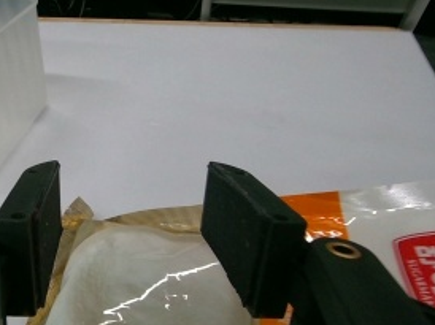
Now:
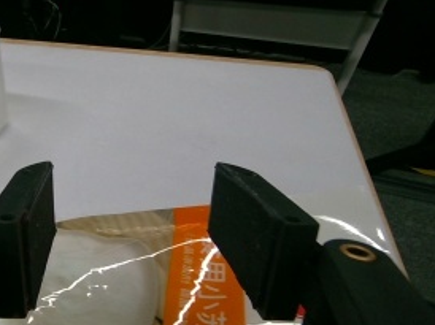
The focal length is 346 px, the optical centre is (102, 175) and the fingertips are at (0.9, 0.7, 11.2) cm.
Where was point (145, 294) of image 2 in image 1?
[234, 305]
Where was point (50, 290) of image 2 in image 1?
[117, 301]
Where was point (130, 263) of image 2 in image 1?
[213, 267]
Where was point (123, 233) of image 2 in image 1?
[193, 229]
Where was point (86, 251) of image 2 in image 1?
[156, 252]
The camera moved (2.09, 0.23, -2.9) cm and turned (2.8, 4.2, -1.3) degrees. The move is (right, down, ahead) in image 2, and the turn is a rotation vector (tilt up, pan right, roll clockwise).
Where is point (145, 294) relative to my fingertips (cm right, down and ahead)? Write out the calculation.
Match in image 1: (234, 305)
Lens distortion: small
Corrected for the turn = (234, 305) rotated by (-2.8, -4.2, 1.3) degrees = (205, 324)
Disparity in x = 205 − 145 = 60 px
Pixels from centre = 205 − 102 = 103 px
Depth = (focal length × move right − pixels from centre × move ahead) / disparity = (346 × 2.09 − 103 × (-2.9)) / 60 = (723.14 − (-298.7)) / 60 = 1021.84 / 60 = 17.0 cm
Right of the camera = (x − centre x) × depth / focal length = (145 − 102) × 17.0 / 346 = 2.1 cm
Down from the camera = (y − centre y) × depth / focal length = (294 − 175) × 17.0 / 346 = 5.8 cm
From the fingertips = (right, down, depth) − fingertips = (2.1, 5.8, 17.0) − (0.9, 0.7, 11.2) = (1.2, 5.1, 5.8) cm
Would the fingertips close on that exact spot? no
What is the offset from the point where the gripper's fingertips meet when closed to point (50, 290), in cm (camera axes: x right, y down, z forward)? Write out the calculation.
Match in image 1: (117, 301)
Lens distortion: small
Corrected for the turn = (117, 301) rotated by (-2.8, -4.2, 1.3) degrees = (89, 321)
Disparity in x = 89 − 50 = 39 px
Pixels from centre = 89 − 102 = -13 px
Depth = (focal length × move right − pixels from centre × move ahead) / disparity = (346 × 2.09 − (-13) × (-2.9)) / 39 = (723.14 − 37.7) / 39 = 685.44 / 39 = 17.6 cm
Right of the camera = (x − centre x) × depth / focal length = (50 − 102) × 17.6 / 346 = -2.6 cm
Down from the camera = (y − centre y) × depth / focal length = (290 − 175) × 17.6 / 346 = 5.8 cm
From the fingertips = (right, down, depth) − fingertips = (-2.6, 5.8, 17.6) − (0.9, 0.7, 11.2) = (-3.5, 5.1, 6.4) cm
Would the fingertips close on that exact spot? no
